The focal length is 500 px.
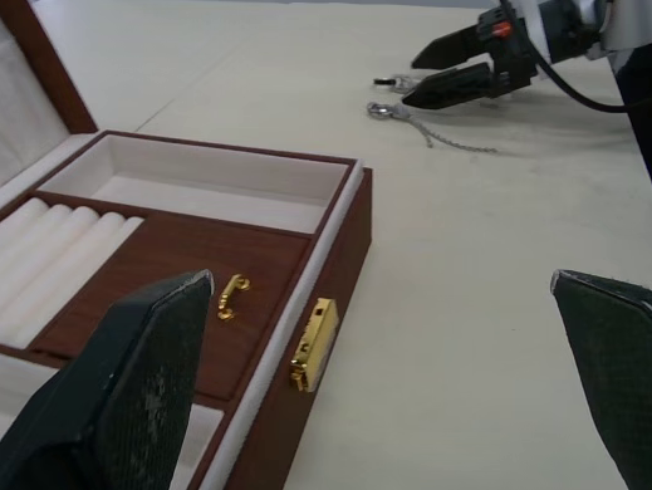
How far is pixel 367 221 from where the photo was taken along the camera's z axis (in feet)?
0.879

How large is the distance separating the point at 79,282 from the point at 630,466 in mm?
193

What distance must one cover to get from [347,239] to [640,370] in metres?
0.163

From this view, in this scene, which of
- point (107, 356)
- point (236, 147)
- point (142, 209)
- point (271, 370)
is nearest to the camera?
point (107, 356)

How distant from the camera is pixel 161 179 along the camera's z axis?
0.303 metres

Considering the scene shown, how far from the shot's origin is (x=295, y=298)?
0.600 ft

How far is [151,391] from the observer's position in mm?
72

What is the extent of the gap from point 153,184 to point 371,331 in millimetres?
161

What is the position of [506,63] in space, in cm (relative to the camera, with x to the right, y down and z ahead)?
(13.3, -13.4, 36.0)

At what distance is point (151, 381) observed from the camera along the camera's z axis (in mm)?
72

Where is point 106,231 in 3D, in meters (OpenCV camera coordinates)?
(-0.099, -0.006, 0.227)

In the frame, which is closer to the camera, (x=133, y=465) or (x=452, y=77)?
(x=133, y=465)

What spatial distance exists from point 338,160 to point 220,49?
361mm

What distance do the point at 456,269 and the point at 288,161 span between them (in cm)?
10.8

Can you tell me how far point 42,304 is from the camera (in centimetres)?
19.5

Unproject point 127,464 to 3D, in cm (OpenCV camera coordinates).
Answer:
(-2.5, 2.8, 6.5)

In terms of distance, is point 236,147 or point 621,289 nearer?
point 621,289

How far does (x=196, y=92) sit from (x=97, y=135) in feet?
0.593

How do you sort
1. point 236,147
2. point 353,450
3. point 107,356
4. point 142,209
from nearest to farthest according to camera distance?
point 107,356, point 353,450, point 142,209, point 236,147

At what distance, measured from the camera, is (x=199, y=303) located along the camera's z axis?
3.68 inches

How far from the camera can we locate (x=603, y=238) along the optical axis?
282mm

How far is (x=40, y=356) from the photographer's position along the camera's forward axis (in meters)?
0.173

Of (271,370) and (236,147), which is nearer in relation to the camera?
(271,370)
